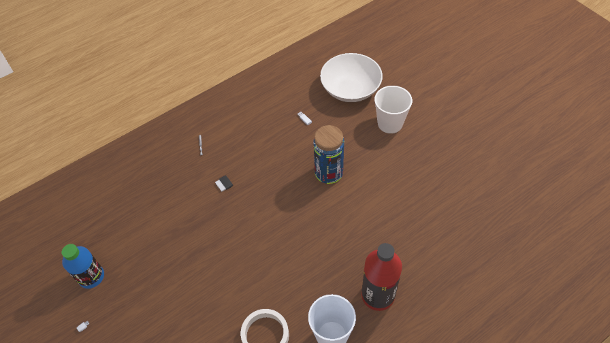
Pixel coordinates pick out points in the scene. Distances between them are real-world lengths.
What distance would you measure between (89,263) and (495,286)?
83.2cm

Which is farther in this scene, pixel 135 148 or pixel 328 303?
pixel 135 148

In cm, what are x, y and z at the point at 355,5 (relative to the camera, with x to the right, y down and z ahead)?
(24.8, -82.1, 285.7)

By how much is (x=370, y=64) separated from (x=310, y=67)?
0.163m

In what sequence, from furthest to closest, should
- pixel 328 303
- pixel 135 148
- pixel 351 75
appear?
1. pixel 351 75
2. pixel 135 148
3. pixel 328 303

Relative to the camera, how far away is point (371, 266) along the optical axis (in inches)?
41.56

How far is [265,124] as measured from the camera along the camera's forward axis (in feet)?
4.772

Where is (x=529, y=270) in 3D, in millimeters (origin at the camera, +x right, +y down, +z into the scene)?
(470, 208, 1210)

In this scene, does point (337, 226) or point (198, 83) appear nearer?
point (337, 226)

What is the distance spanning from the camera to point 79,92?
2.607m

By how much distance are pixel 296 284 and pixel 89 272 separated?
0.425 metres

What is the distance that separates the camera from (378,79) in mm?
1479

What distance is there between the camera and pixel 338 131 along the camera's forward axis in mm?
1252

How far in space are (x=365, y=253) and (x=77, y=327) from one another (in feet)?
2.012

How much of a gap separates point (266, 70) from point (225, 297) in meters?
0.647

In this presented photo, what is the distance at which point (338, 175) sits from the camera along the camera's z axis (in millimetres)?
1325

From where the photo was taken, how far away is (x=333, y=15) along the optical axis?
282.5 centimetres

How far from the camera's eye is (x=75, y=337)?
1.168 metres

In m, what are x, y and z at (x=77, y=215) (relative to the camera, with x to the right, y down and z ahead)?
(-0.522, 0.101, 1.328)

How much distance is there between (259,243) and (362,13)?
78.2 centimetres

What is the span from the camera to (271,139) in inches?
56.25

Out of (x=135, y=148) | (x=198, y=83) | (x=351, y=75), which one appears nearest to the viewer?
(x=135, y=148)

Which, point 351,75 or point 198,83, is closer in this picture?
point 351,75
